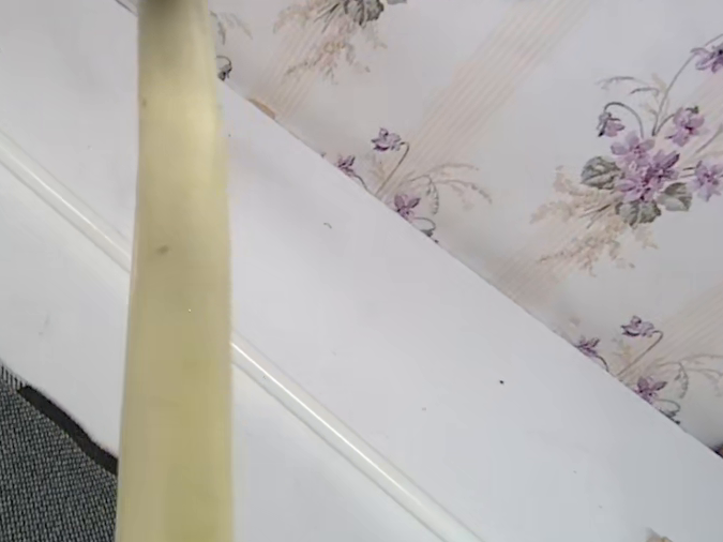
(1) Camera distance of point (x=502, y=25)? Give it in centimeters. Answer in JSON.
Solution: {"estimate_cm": 52.5}
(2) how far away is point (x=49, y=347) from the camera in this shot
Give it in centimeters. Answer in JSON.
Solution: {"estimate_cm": 32.3}
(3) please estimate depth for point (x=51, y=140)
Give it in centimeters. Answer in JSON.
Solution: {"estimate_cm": 39.6}
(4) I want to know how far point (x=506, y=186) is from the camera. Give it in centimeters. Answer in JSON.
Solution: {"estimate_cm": 58.4}
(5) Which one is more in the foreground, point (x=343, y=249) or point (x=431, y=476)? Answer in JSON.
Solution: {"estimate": "point (x=431, y=476)"}
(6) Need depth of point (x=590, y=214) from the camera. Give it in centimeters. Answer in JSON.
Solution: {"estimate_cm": 58.6}
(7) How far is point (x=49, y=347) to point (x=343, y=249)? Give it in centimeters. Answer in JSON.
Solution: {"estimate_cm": 23.0}
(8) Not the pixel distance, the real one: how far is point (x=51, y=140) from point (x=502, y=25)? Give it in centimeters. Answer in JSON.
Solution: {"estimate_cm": 30.9}
